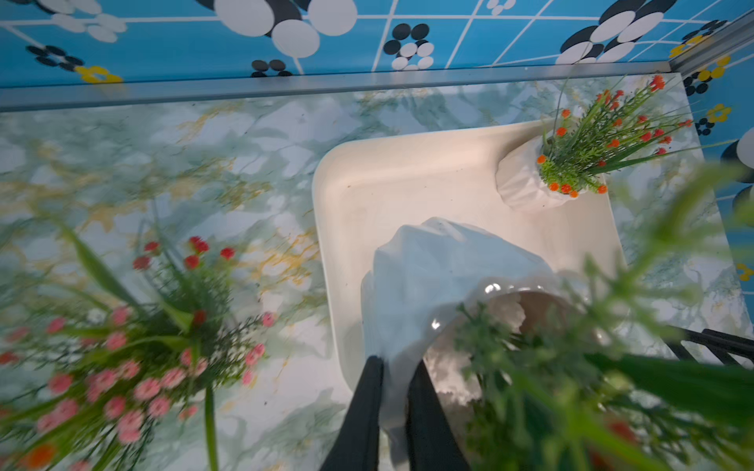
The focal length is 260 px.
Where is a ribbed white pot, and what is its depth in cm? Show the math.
Pixel: (524, 192)
Edge pixels: (513, 150), (542, 209)
Span in pixels = sqrt((542 - 513)**2 + (209 - 150)**2) = 66 px
Actual span ~ 8.4 cm
Distance = focal length * actual span / span in pixels = 260 * 8.4 / 66 = 33.1 cm
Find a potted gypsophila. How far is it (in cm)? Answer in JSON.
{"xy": [137, 364], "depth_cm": 15.9}
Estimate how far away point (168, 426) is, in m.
0.281
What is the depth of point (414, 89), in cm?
38.7
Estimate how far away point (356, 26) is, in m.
0.325
